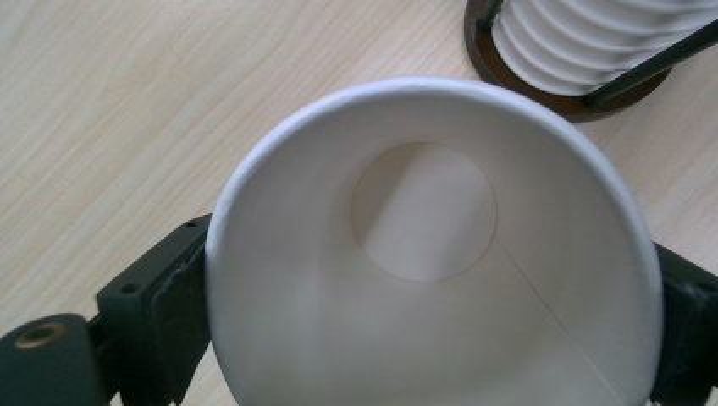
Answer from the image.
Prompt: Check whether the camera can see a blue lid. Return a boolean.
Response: false

